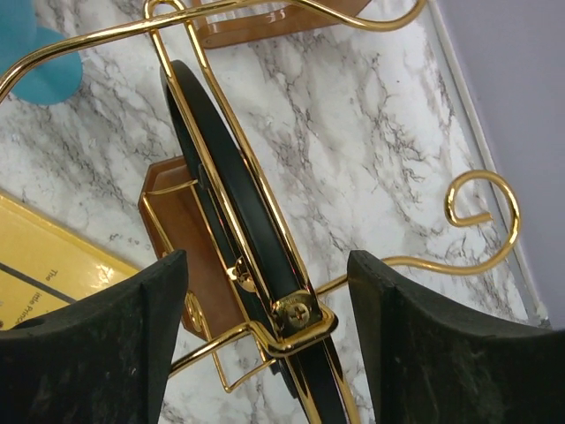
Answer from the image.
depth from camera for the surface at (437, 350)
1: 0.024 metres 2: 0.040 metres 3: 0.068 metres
3
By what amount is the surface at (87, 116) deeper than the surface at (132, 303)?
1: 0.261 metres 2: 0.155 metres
1
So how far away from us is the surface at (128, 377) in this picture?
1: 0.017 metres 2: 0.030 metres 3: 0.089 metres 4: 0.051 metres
3
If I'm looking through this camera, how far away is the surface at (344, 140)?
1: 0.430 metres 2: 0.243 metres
1
